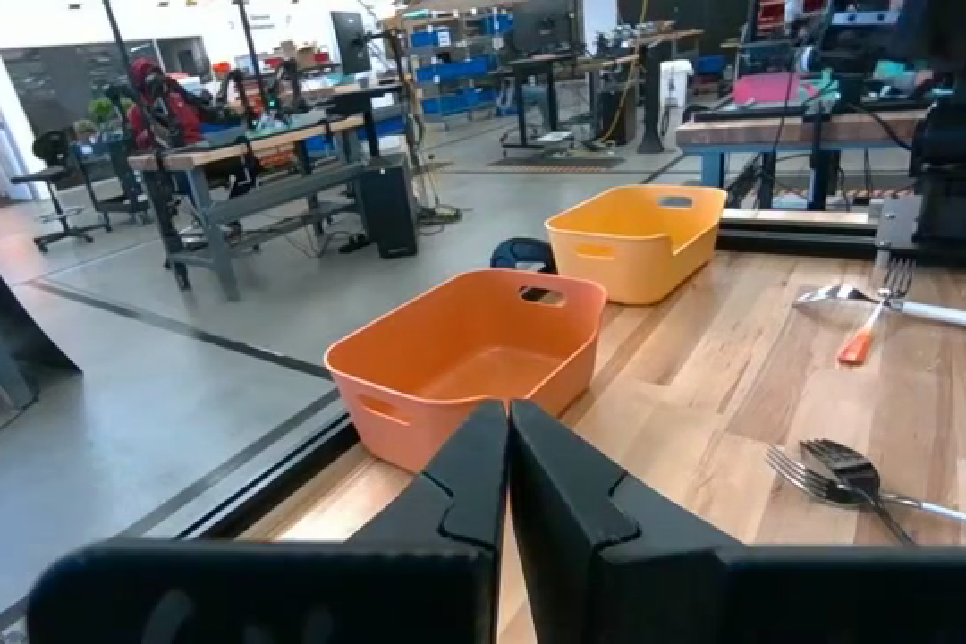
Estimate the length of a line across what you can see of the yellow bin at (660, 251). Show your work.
Real size ≈ 18.5 cm
Edges: (551, 244), (714, 244)
Size in pixels = 714 − 551 = 163 px
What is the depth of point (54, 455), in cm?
213.2
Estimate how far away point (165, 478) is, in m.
1.92
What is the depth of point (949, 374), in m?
0.42
